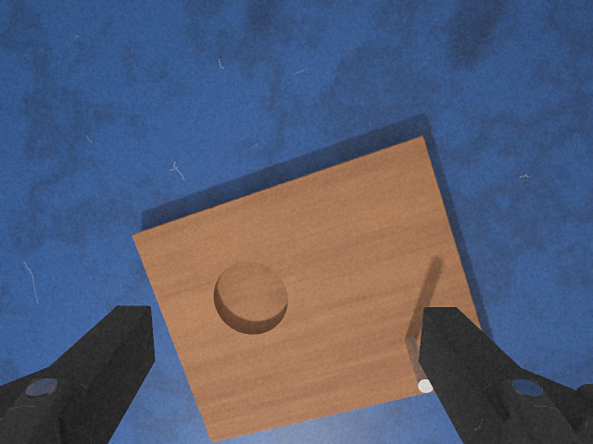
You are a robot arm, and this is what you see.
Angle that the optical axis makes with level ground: 79 deg
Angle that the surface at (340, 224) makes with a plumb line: 90 deg
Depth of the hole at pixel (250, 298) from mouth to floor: 5 mm
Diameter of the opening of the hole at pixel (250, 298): 37 mm
